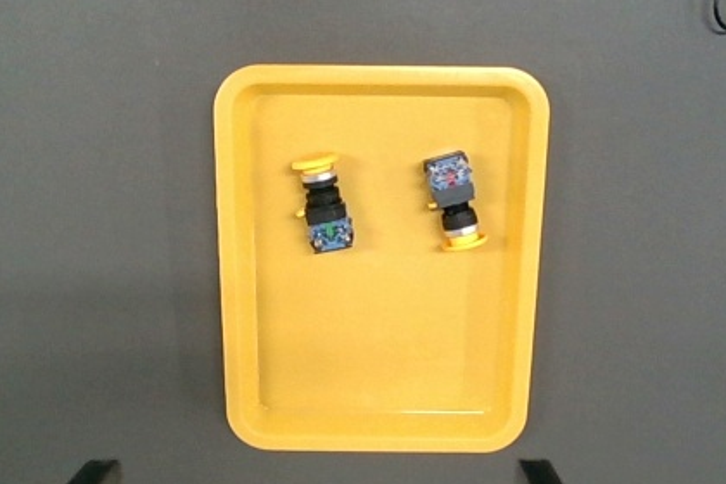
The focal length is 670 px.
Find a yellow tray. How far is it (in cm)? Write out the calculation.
Location: (389, 341)
Edges: (381, 68), (381, 450)
Apparent span = 450 - 68 = 382 px
Real span ≈ 33.4 cm
Depth = focal length * real span / apparent span = 670 * 33.4 / 382 = 58.6 cm
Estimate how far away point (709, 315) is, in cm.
59.1
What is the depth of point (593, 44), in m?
0.539
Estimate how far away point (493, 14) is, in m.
0.535
